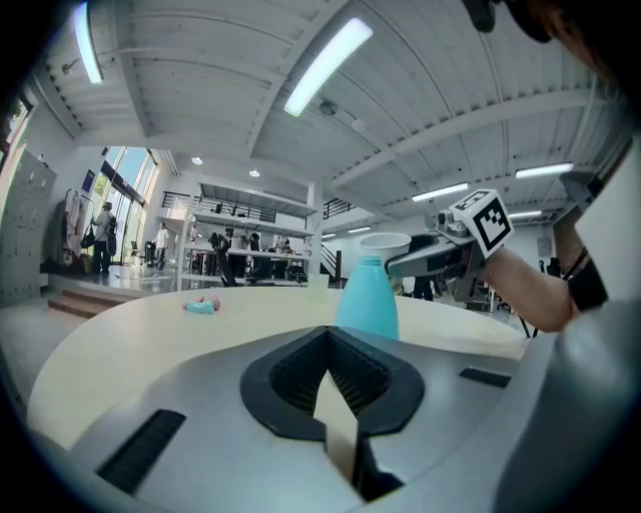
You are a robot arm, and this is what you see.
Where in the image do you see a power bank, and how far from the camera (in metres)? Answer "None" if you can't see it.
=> None
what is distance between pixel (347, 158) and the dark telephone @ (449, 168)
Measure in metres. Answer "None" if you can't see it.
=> None
From the camera's point of view, how much farther is pixel (353, 225) than the container @ (367, 301), in metres? Answer "None" if you can't see it.
=> 5.48 m.
How far would I have to move to get from pixel (397, 170) to pixel (413, 203) in a straight line, in metres?
=> 1.63 m.
Does this frame include the cup?
=> Yes.
